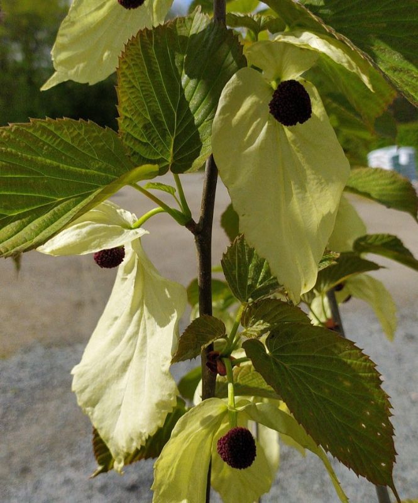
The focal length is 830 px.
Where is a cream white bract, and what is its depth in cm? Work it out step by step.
Pixel: (125, 336)
Endpoints: (112, 204), (121, 466)
Apparent span = √((121 − 112)² + (466 − 204)²) = 262 px
Physical span ≈ 13.2 cm
Depth = focal length × physical span ÷ apparent span = 830 × 13.2 ÷ 262 = 41.8 cm
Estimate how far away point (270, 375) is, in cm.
38.6
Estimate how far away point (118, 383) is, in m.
0.422
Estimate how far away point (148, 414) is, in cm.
40.3
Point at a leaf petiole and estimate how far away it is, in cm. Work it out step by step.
Pixel: (163, 205)
Endpoints: (131, 183), (187, 222)
Apparent span = √((187 − 131)² + (222 − 183)²) = 68 px
Physical span ≈ 3.4 cm
Depth = focal length × physical span ÷ apparent span = 830 × 3.4 ÷ 68 = 41.5 cm
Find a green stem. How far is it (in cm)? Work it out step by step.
Pixel: (231, 393)
Endpoints: (227, 358), (234, 427)
Apparent span = √((234 − 227)² + (427 − 358)²) = 69 px
Physical span ≈ 3.4 cm
Depth = focal length × physical span ÷ apparent span = 830 × 3.4 ÷ 69 = 40.9 cm
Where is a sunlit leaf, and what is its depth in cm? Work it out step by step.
Pixel: (174, 90)
Endpoints: (150, 161), (199, 13)
Apparent span = √((199 − 150)² + (161 − 13)²) = 156 px
Physical span ≈ 6.9 cm
Depth = focal length × physical span ÷ apparent span = 830 × 6.9 ÷ 156 = 36.7 cm
